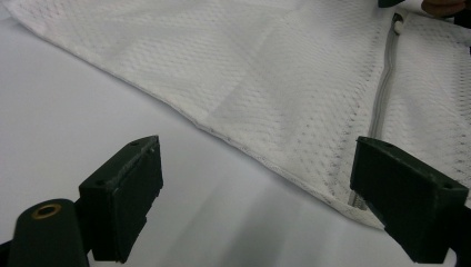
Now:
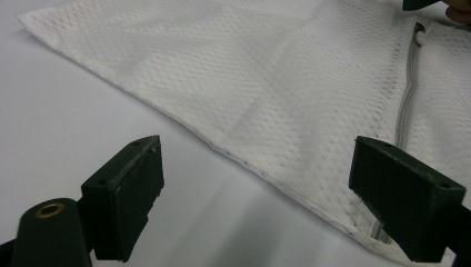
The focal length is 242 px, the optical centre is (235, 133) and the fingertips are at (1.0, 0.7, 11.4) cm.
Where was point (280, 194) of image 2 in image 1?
[262, 167]
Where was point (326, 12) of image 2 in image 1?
[308, 4]
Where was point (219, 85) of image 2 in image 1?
[204, 69]
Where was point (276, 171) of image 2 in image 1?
[257, 146]
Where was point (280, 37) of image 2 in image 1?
[263, 25]
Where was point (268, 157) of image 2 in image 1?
[250, 133]
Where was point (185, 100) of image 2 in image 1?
[171, 83]
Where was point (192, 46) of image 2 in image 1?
[179, 34]
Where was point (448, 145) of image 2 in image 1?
[421, 121]
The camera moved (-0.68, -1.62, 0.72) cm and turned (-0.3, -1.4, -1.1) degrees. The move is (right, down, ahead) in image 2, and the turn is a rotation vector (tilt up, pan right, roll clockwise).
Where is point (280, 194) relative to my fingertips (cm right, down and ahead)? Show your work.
In image 1: (262, 167)
Lens distortion: small
With the camera's turn undone = (262, 167) rotated by (0.3, 1.4, 1.1) degrees = (267, 166)
Parallax in y = 166 - 194 = -28 px
Pixels from centre = 166 - 133 = 33 px
Depth = (focal length × move down - pixels from centre × move ahead) / parallax = (242 × (-1.62) - 33 × 0.72) / (-28) = (-392.04 - 23.76) / (-28) = -415.8 / (-28) = 14.8 cm
Right of the camera = (x - centre x) × depth / focal length = (280 - 235) × 14.8 / 242 = 2.8 cm
Down from the camera = (y - centre y) × depth / focal length = (194 - 133) × 14.8 / 242 = 3.7 cm
From the fingertips = (right, down, depth) - fingertips = (2.8, 3.7, 14.8) - (1.0, 0.7, 11.4) = (1.8, 3.0, 3.4) cm
Would the fingertips close on that exact spot? no
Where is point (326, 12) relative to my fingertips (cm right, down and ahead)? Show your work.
In image 1: (308, 4)
Lens distortion: small
With the camera's turn undone = (308, 4) rotated by (0.3, 1.4, 1.1) degrees = (317, 3)
Parallax in x = 317 - 326 = -9 px, too small to triangulate
Estimated depth ≈ 28.2 cm
Right of the camera = (x - centre x) × depth / focal length = (326 - 235) × 28.2 / 242 = 10.6 cm
Down from the camera = (y - centre y) × depth / focal length = (12 - 133) × 28.2 / 242 = -14.1 cm
From the fingertips = (right, down, depth) - fingertips = (10.6, -14.1, 28.2) - (1.0, 0.7, 11.4) = (9.6, -14.8, 16.8) cm
Would the fingertips close on that exact spot? no
